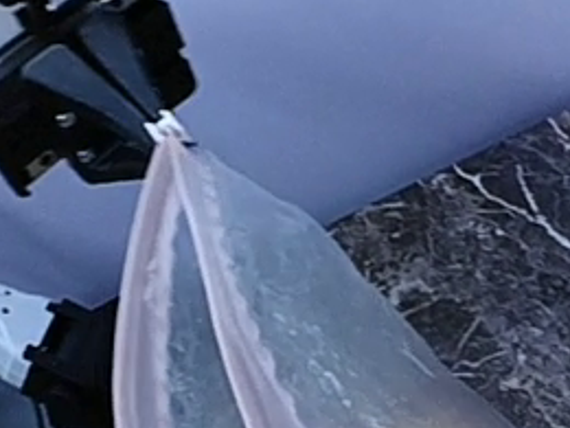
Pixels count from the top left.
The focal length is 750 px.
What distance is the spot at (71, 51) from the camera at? 28.6 cm.
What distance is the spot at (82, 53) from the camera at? 29.2 cm.
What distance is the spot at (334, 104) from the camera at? 75.7 cm.
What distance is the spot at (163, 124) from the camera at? 25.9 cm.
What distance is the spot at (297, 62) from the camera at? 72.8 cm.
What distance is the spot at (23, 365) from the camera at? 55.8 cm.
